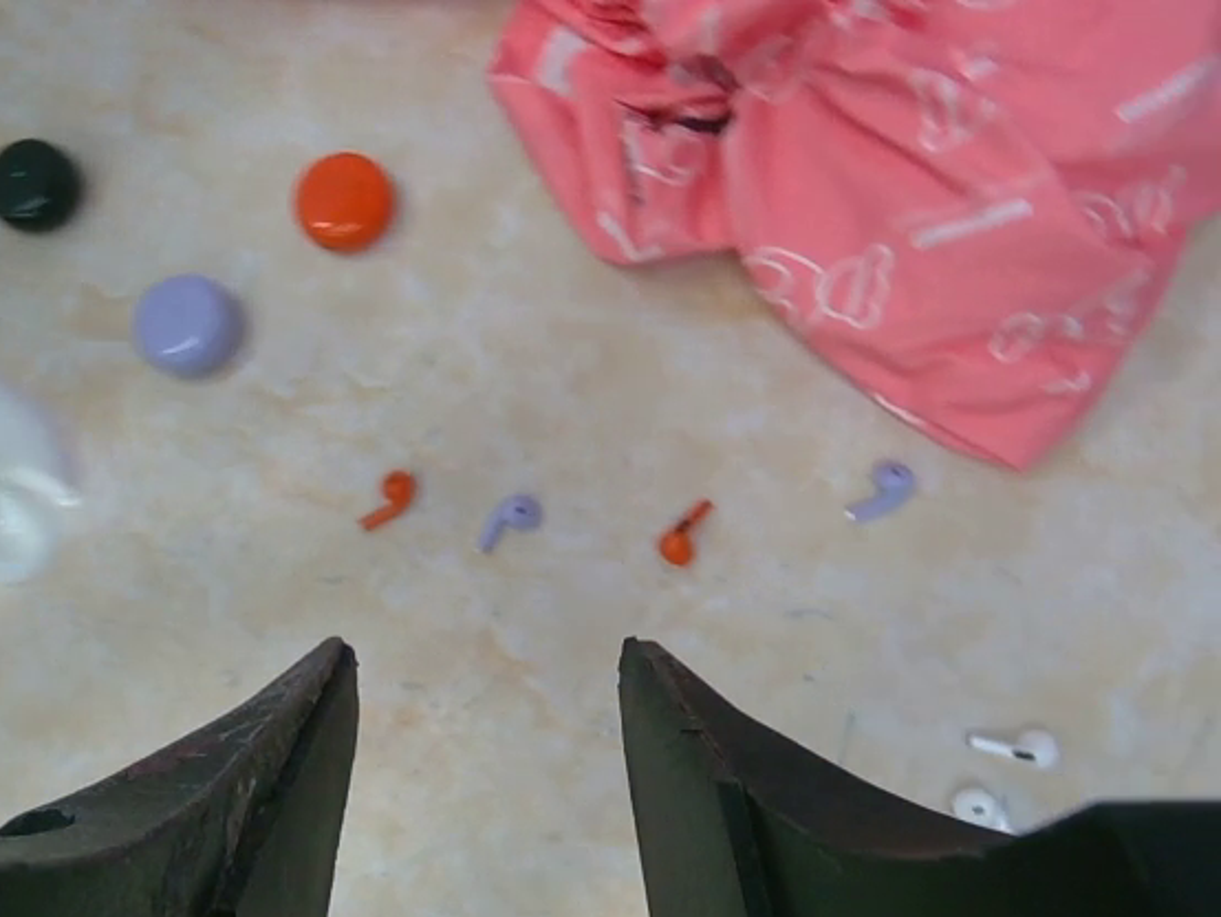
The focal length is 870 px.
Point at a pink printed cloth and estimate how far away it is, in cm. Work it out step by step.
Position in the image: (959, 188)
Edges: (580, 233), (1184, 233)
Apparent span = 1184 - 580 = 604 px
True span: about 24.0 cm
Depth = focal length * true span / apparent span = 870 * 24.0 / 604 = 34.6 cm
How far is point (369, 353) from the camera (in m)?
0.418
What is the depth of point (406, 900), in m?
0.370
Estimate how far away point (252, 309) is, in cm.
42.9
